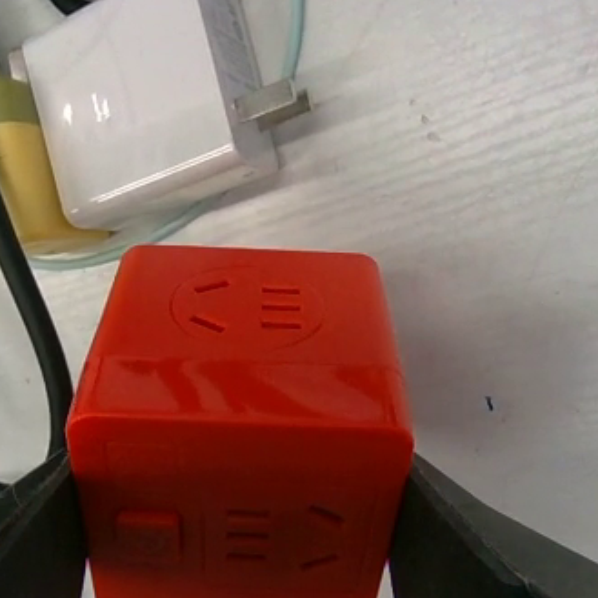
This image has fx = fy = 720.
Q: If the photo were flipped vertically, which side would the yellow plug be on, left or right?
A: left
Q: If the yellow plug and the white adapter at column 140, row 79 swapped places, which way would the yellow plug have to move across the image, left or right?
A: right
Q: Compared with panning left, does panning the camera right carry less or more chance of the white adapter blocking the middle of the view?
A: less
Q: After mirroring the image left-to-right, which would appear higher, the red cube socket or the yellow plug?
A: the yellow plug
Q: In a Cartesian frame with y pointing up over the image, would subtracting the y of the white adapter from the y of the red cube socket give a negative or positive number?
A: negative
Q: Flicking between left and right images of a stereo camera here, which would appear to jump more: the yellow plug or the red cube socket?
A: the red cube socket
